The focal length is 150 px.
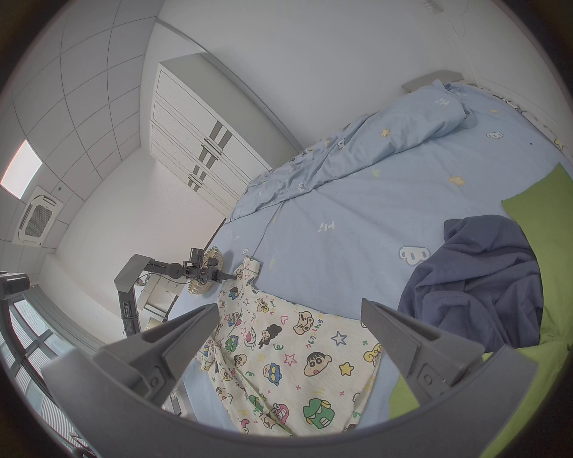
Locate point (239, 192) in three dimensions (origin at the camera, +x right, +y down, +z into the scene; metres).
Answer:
(-0.574, -0.461, 1.845)

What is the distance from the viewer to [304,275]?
1.153 feet

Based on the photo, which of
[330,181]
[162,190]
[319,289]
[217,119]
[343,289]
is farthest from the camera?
[162,190]

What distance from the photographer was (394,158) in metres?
0.376

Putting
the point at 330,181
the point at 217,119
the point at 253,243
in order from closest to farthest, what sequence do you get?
1. the point at 330,181
2. the point at 253,243
3. the point at 217,119

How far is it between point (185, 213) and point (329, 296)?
9.162 ft

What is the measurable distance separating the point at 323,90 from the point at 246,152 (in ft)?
2.892

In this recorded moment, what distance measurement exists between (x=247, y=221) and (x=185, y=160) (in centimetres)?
153.0

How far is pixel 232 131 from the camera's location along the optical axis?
114.0 centimetres

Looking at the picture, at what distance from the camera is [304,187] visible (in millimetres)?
621

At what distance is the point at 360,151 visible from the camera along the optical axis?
17.65 inches

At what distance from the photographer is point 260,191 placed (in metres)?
0.953

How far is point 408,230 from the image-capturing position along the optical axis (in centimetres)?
23.8

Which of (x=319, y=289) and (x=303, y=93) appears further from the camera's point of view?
(x=303, y=93)

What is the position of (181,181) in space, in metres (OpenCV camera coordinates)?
(-1.708, -0.782, 2.149)

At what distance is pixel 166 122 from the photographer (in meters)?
1.201

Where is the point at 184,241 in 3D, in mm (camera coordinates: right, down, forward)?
(-1865, 229, 2529)

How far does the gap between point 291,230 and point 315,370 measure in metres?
0.398

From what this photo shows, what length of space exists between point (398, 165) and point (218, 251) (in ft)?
2.652

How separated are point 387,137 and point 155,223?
3.223m

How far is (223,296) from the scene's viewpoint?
510mm

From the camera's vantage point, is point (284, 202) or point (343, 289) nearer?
point (343, 289)

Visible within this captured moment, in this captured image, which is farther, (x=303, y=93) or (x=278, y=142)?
(x=278, y=142)
